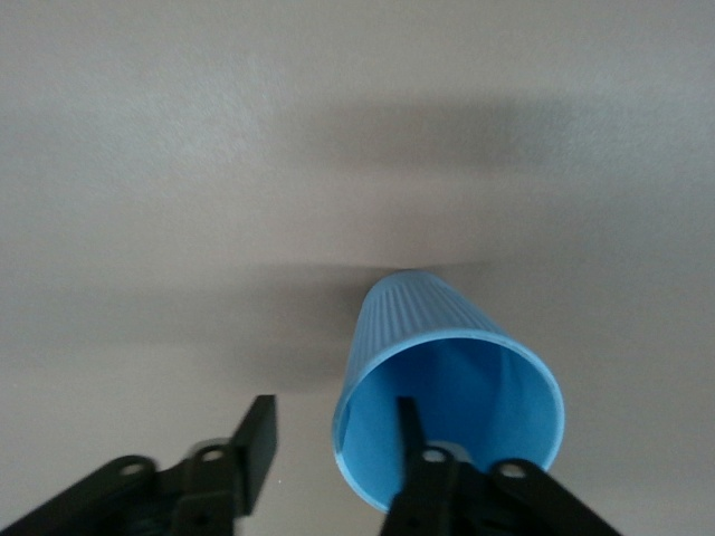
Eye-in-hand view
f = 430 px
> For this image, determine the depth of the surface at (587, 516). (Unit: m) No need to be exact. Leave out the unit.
0.09
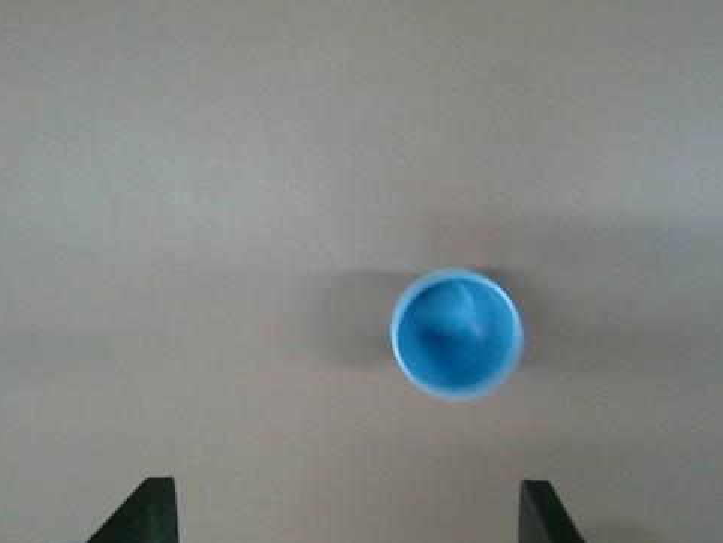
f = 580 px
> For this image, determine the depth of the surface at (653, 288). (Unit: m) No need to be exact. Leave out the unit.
0.47
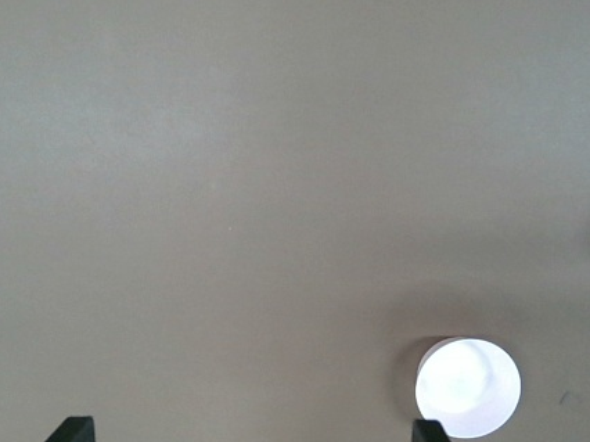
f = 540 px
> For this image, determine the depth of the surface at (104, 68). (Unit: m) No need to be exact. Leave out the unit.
0.61
